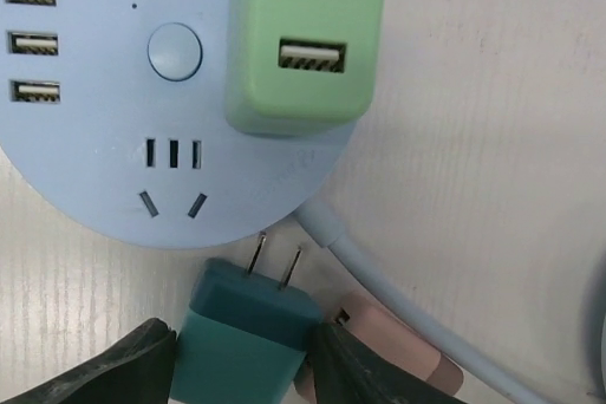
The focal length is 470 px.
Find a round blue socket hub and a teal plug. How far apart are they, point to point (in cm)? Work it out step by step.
Round blue socket hub: pixel (119, 135), depth ≈ 12.8 cm
Teal plug: pixel (248, 326), depth ≈ 14.4 cm
Offset in the image plane ≈ 6.5 cm
Depth offset = 14.4 − 12.8 = 1.6 cm
Straight-line distance = √(offset in the image plane² + depth offset²) = √(6.5² + 1.6²) = 6.7 cm
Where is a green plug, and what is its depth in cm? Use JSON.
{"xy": [304, 49], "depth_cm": 8.5}
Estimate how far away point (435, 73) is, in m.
0.159
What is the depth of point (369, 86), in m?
0.087
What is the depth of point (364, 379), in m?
0.093
